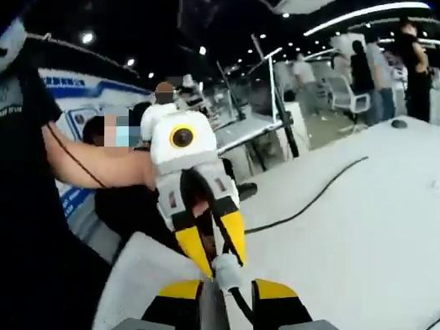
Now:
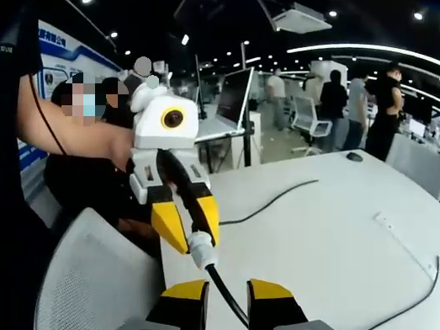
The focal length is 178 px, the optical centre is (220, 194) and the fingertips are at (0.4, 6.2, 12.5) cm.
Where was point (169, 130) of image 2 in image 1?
[182, 150]
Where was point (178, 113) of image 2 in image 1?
[186, 130]
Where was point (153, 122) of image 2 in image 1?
[164, 146]
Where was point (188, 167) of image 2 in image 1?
[213, 182]
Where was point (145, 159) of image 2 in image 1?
[170, 184]
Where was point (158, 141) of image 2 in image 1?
[176, 164]
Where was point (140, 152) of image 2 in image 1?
[163, 178]
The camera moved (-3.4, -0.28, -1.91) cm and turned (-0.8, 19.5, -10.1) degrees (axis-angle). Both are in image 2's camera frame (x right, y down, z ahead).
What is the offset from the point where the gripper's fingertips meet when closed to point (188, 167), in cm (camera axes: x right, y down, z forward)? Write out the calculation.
In image 1: (213, 182)
Lens distortion: small
Without the rotation = (213, 182) rotated by (0.8, -19.5, 10.1) degrees = (152, 172)
Disparity in x = 152 - 188 = -36 px
Pixels from centre = 152 - 220 = -68 px
Depth = (focal length * move right - pixels from centre * move ahead) / disparity = (178 * (-3.4) - (-68) * (-1.91)) / (-36) = (-605.2 - 129.88) / (-36) = -735.08 / (-36) = 20.4 cm
Right of the camera = (x - centre x) * depth / focal length = (188 - 220) * 20.4 / 178 = -3.7 cm
Down from the camera = (y - centre y) * depth / focal length = (167 - 194) * 20.4 / 178 = -3.1 cm
Offset = (right, down, depth) - fingertips = (-3.7, -3.1, 20.4) - (0.4, 6.2, 12.5) = (-4.1, -9.3, 7.9) cm
Would closing now pinch that exact spot? no
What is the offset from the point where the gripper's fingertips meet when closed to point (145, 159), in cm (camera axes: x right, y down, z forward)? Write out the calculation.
In image 1: (170, 184)
Lens distortion: small
Without the rotation = (170, 184) rotated by (0.8, -19.5, 10.1) degrees = (98, 163)
Disparity in x = 98 - 145 = -47 px
Pixels from centre = 98 - 220 = -122 px
Depth = (focal length * move right - pixels from centre * move ahead) / disparity = (178 * (-3.4) - (-122) * (-1.91)) / (-47) = (-605.2 - 233.02) / (-47) = -838.22 / (-47) = 17.8 cm
Right of the camera ~ -8.1 cm
Down from the camera ~ -3.8 cm
Offset = (right, down, depth) - fingertips = (-8.1, -3.8, 17.8) - (0.4, 6.2, 12.5) = (-8.5, -10.0, 5.3) cm
Would closing now pinch that exact spot? no
